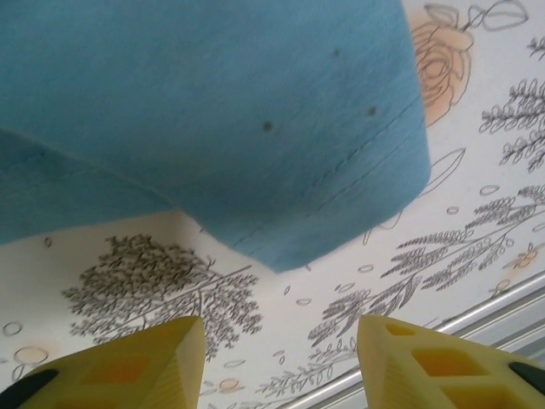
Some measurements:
From where the picture was taken, point column 489, row 314 is about 15.4 cm away.
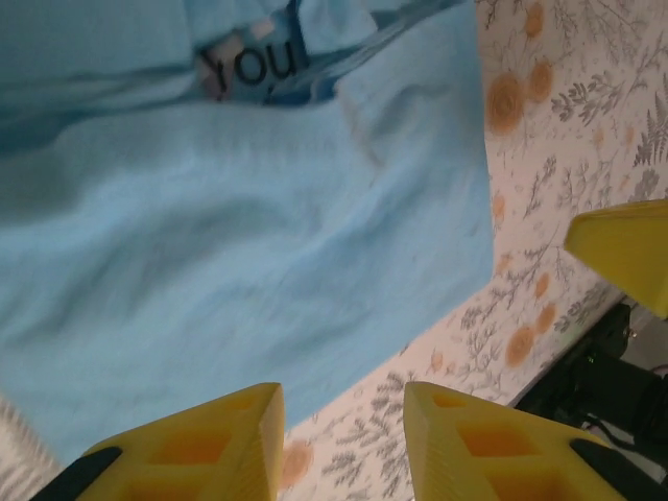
From where the picture was taken, point column 186, row 277 is about 15.6 cm away.
